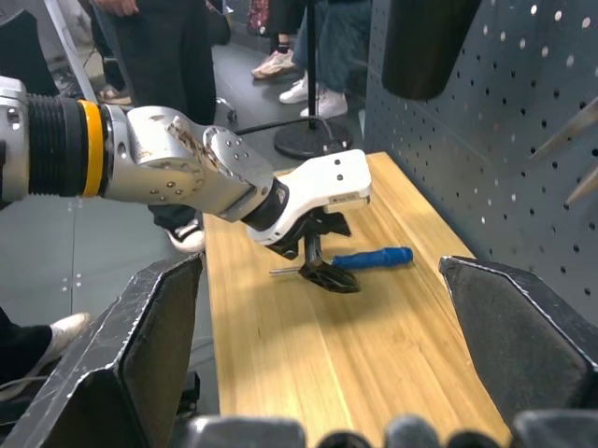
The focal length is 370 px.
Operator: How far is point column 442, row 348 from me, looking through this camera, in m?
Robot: About 0.331 m.
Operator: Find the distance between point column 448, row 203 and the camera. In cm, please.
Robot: About 45.5 cm.
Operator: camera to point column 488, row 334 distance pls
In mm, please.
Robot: About 83 mm.
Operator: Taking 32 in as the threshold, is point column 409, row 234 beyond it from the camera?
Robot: No.
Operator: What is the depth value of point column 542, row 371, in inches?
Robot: About 2.6 in.
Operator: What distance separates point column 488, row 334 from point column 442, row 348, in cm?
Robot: About 27.8 cm.
